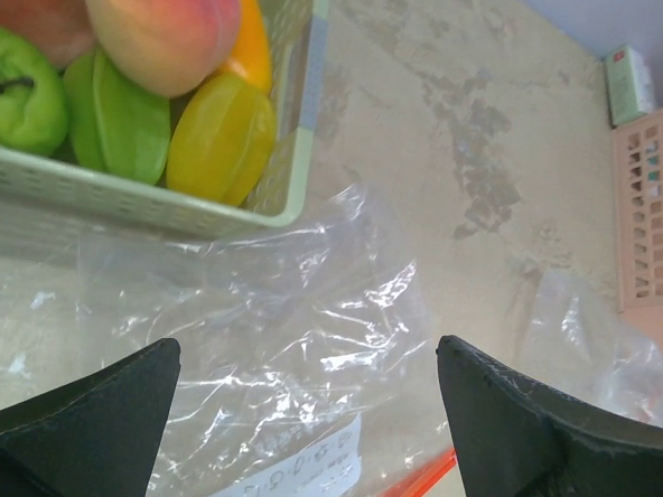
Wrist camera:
Estimate the distance from the fingertips to the peach at pixel (167, 44). Answer in centimetres. Leave out the unit.
16.2

